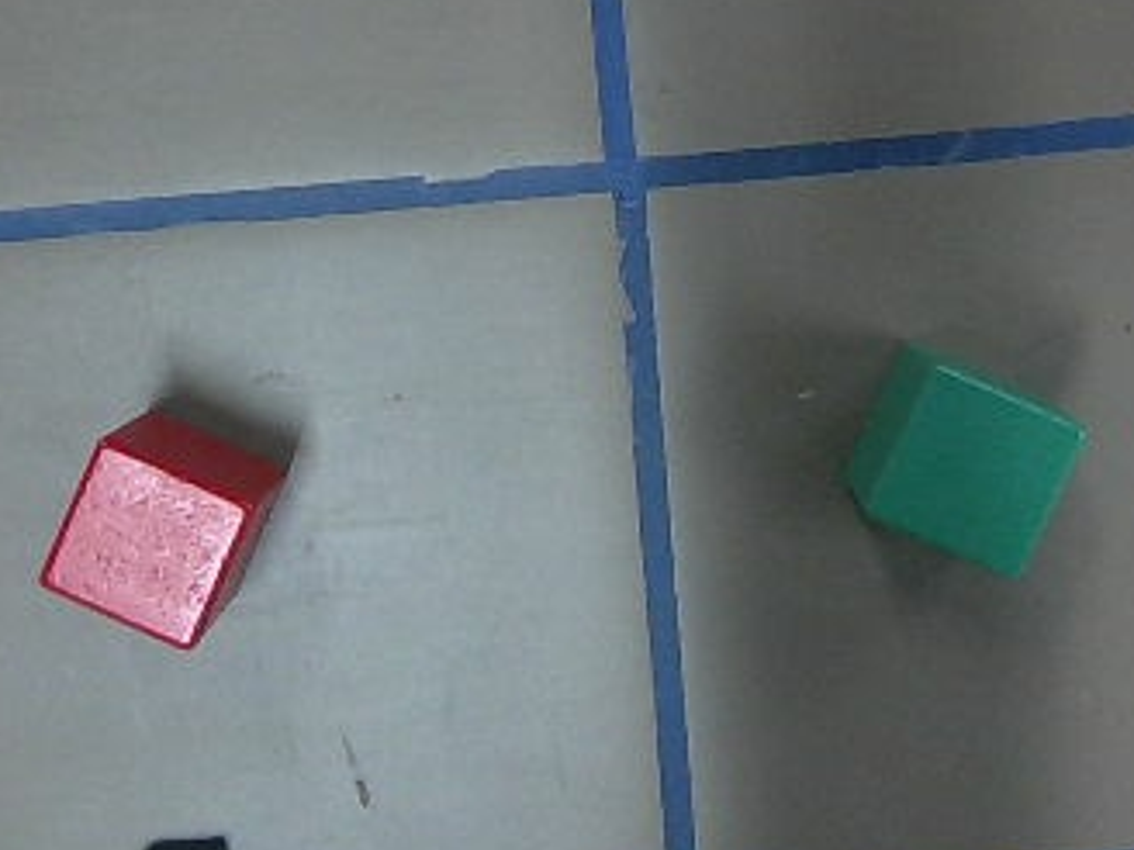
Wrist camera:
What's the minimum gripper opening that fits around the red block at column 167, row 516? Reply in plain English.
Just about 0.052 m.
Checking: how far is the red block at column 167, row 516 from my camera right now? Reply in plain English.
That's 0.463 m.
